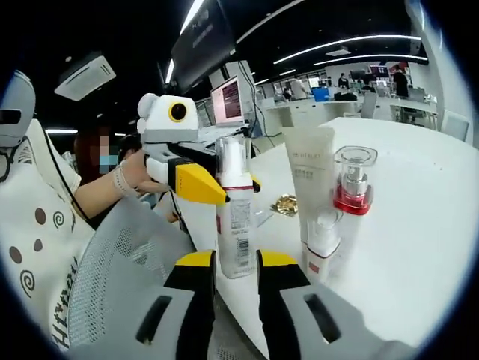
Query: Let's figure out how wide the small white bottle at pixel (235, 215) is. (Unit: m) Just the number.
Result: 0.028
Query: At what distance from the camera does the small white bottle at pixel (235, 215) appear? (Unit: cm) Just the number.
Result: 11.8
